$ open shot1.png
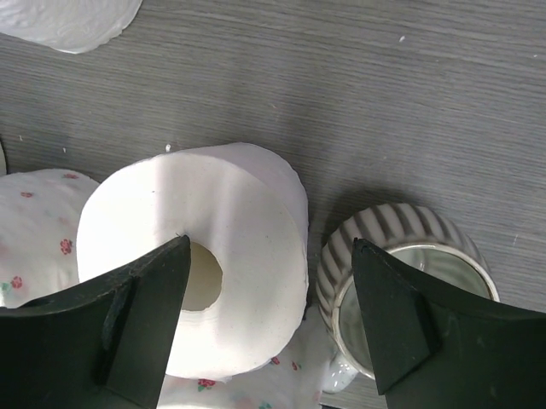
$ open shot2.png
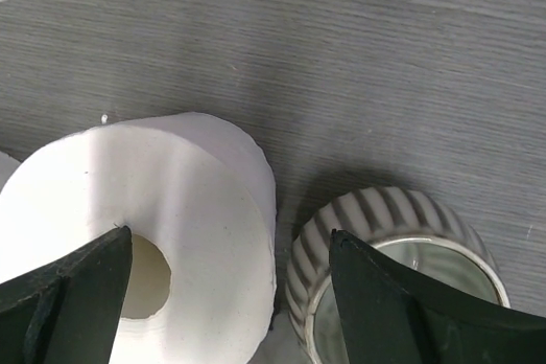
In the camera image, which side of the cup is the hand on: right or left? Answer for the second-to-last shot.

left

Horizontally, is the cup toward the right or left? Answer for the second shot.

right

